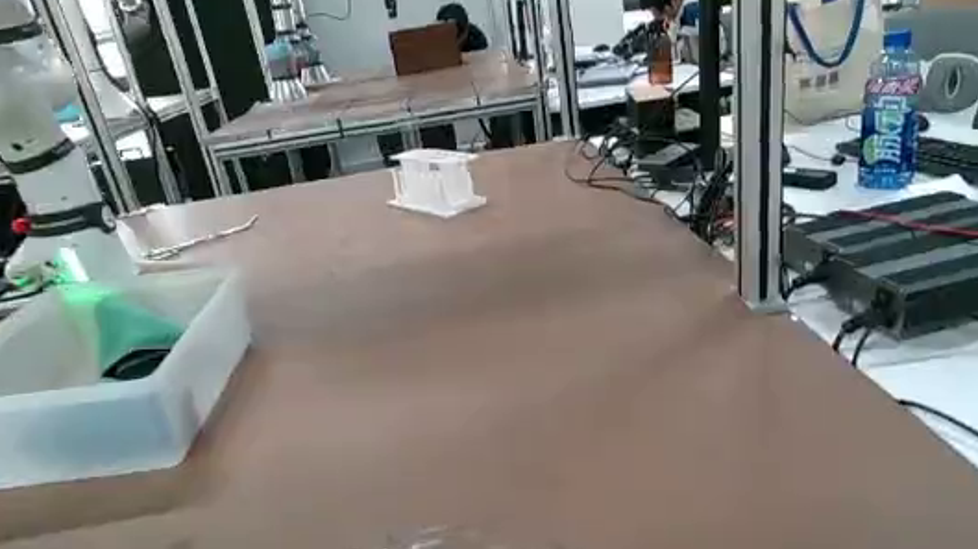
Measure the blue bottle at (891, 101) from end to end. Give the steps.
True size ≈ 23.3 cm
Opposite edges: (886, 187), (896, 32)
Size in pixels = √((896 - 886)² + (187 - 32)²) = 155 px
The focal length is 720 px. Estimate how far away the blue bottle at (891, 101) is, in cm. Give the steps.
Distance = focal length × true size / size in pixels = 720 × 23.3 / 155 = 108.2 cm
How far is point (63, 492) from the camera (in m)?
0.67
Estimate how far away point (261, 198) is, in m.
1.77
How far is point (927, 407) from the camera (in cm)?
60.7
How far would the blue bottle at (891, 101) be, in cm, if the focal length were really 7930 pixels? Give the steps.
Distance = focal length × true size / size in pixels = 7930 × 23.3 / 155 = 1192.1 cm
